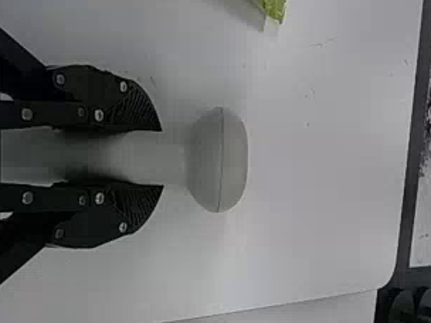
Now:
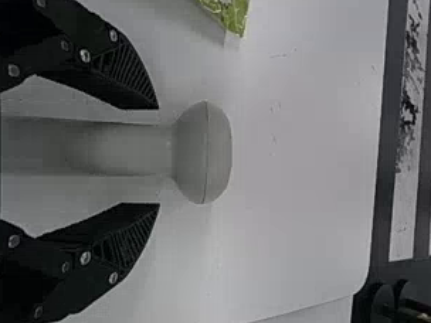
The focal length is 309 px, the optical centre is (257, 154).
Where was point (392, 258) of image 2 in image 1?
[412, 264]
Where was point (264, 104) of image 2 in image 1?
[299, 91]
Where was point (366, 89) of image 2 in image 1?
[398, 83]
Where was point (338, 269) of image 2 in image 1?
[365, 261]
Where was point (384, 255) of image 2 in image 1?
[405, 260]
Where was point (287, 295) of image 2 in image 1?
[314, 281]
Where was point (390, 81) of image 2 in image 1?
[416, 82]
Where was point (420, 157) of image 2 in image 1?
out of view
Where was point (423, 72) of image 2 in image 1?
out of view
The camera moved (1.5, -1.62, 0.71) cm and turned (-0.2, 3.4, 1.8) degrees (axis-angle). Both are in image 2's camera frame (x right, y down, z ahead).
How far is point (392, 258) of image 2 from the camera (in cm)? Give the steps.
In image 1: (412, 264)
Lens distortion: small
Corrected for the turn = (412, 264) rotated by (0.2, -3.4, -1.8) degrees = (393, 255)
Shift in y = 255 - 258 = -3 px, too small to triangulate
Depth ~ 213.3 cm
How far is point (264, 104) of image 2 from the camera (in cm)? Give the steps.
In image 1: (299, 91)
Lens distortion: small
Corrected for the turn = (299, 91) rotated by (0.2, -3.4, -1.8) degrees = (278, 89)
Shift in y = 89 - 104 = -15 px
Pixels from centre = 89 - 154 = -65 px
Depth = (focal length * move down - pixels from centre * move ahead) / shift = (309 * (-1.62) - (-65) * 0.71) / (-15) = (-500.58 - (-46.15)) / (-15) = -454.43 / (-15) = 30.3 cm
